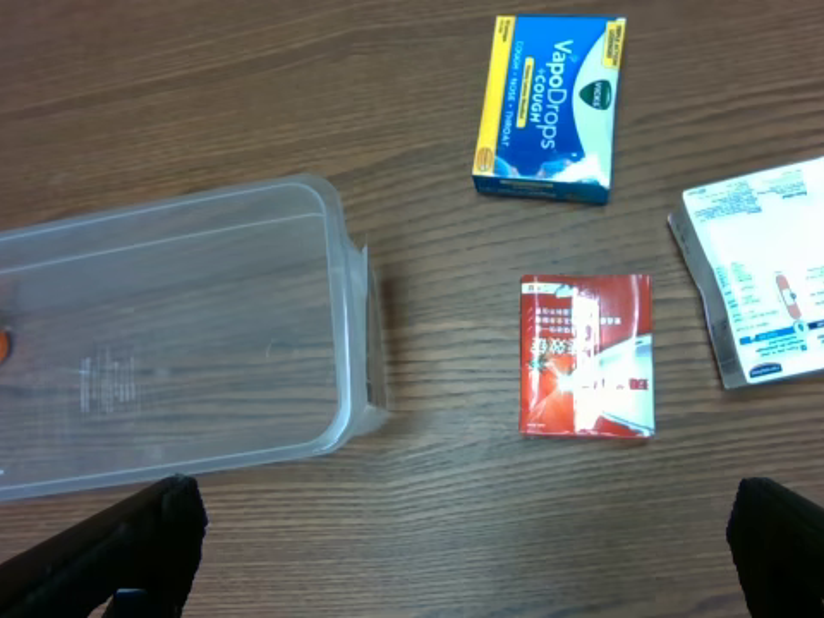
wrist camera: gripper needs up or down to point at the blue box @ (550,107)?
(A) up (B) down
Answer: (A) up
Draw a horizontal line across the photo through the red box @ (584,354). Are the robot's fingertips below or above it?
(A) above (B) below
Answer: (B) below
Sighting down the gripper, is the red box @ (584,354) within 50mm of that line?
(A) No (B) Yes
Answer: (A) No
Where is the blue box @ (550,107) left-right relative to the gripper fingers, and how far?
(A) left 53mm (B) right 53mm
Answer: (B) right 53mm
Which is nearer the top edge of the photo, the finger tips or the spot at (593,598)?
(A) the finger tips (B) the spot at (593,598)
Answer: (A) the finger tips
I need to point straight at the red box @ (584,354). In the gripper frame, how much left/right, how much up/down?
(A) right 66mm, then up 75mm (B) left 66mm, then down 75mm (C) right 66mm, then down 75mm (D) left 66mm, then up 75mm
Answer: (C) right 66mm, then down 75mm
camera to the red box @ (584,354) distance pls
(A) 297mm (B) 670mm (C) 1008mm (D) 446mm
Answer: (A) 297mm
